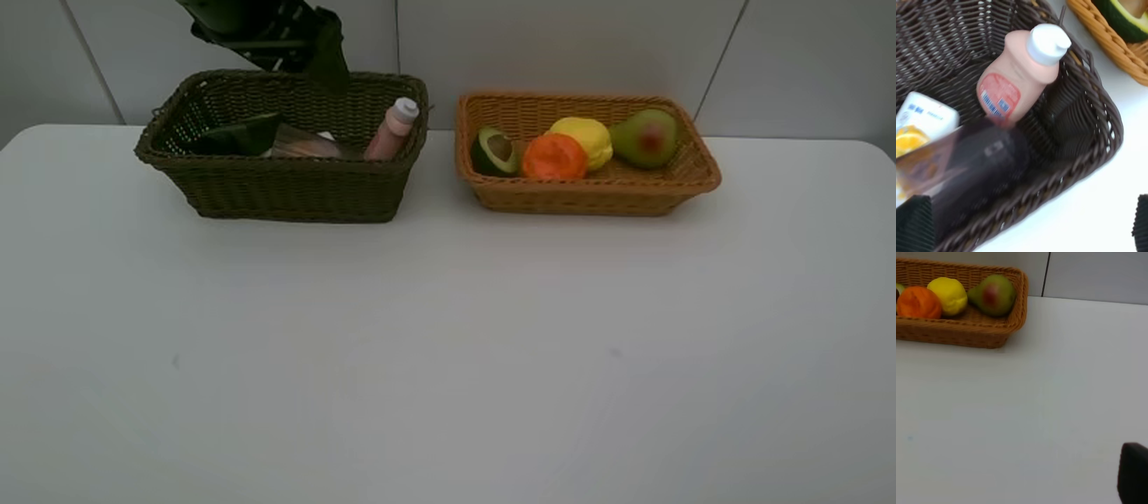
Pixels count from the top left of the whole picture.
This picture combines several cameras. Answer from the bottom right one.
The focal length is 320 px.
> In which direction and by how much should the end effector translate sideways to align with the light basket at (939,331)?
The left/right displacement of the light basket at (939,331) relative to the tool tip is 74 millimeters left.
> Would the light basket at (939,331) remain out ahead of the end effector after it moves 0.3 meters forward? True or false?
True
